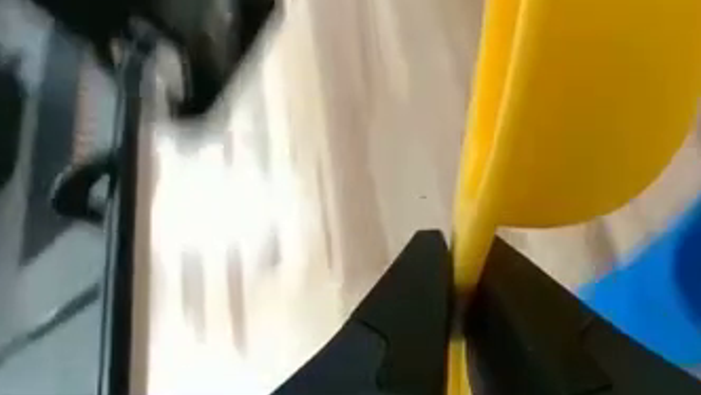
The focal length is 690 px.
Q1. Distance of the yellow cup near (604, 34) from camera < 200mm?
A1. Yes

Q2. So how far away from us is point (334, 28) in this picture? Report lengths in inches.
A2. That's 21.7in.

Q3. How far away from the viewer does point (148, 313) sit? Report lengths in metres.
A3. 0.600m, roughly.

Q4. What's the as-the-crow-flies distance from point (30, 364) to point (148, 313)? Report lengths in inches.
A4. Around 93.9in, point to point.

